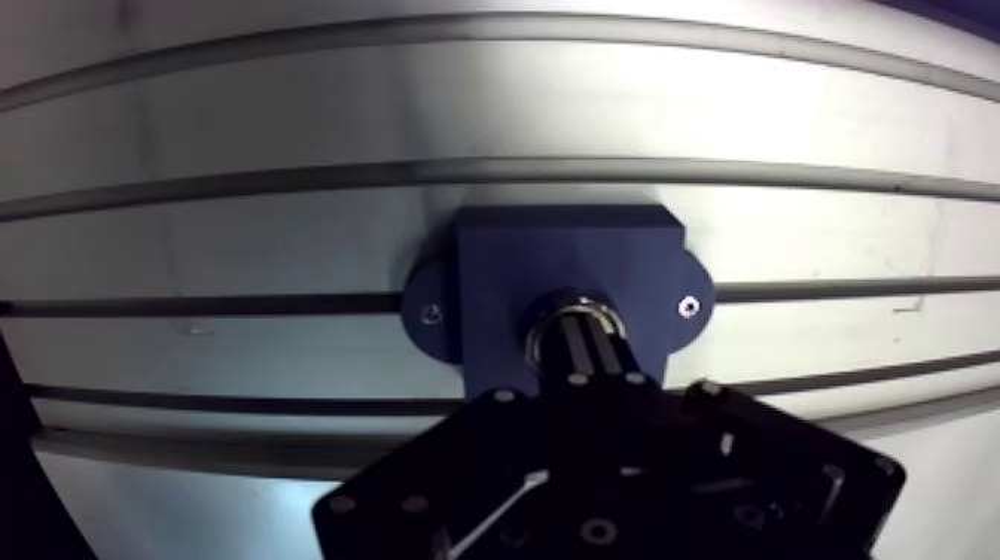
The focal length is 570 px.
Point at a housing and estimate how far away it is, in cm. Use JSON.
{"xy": [566, 253], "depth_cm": 18.4}
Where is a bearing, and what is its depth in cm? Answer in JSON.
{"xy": [570, 303], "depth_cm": 18.5}
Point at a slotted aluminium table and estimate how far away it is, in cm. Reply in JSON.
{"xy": [445, 118], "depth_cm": 18.6}
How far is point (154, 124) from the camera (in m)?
0.183
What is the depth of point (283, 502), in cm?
24.7
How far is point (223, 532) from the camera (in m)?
0.258
